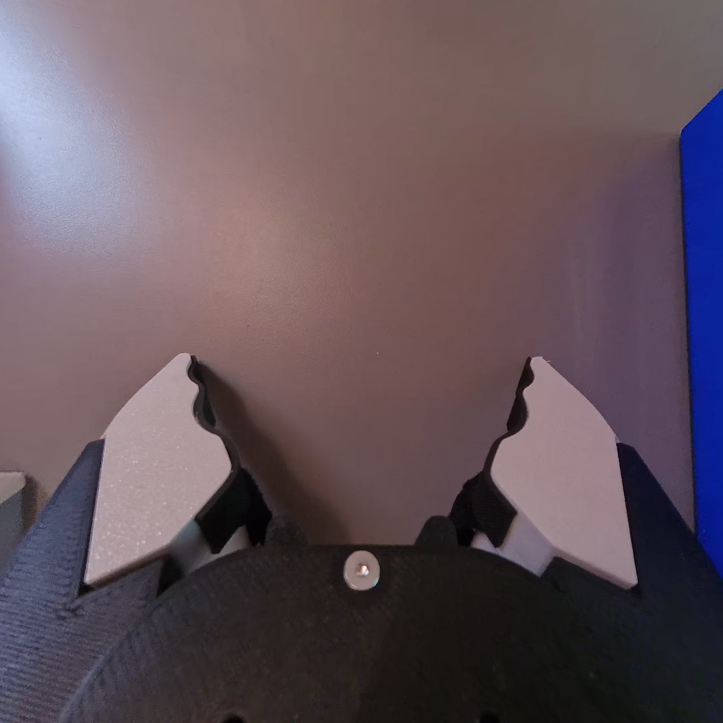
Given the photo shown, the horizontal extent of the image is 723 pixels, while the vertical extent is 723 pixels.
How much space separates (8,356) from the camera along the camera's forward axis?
133 mm

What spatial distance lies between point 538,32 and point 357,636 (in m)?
0.266

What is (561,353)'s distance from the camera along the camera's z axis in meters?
0.136

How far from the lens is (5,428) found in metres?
0.128

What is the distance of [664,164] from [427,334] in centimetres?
15.0

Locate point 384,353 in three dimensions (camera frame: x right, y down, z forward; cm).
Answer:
(1.0, -0.3, 13.6)

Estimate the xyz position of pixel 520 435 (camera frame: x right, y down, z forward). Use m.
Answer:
(0.042, 0.020, 0.081)

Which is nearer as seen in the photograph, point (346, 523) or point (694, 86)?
point (346, 523)

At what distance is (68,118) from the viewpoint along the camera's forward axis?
153mm

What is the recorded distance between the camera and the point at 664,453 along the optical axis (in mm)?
129

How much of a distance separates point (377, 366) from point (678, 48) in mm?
238

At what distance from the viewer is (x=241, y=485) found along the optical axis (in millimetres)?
74

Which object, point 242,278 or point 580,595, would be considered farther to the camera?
point 242,278

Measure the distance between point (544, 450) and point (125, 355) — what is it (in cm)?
16.3

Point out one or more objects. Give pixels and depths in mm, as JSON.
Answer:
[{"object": "vivid blue flat panel", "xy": [704, 313], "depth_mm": 130}]

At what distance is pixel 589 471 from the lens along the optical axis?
0.236ft

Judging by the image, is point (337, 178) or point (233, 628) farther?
point (337, 178)

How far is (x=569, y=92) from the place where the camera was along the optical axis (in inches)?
6.24
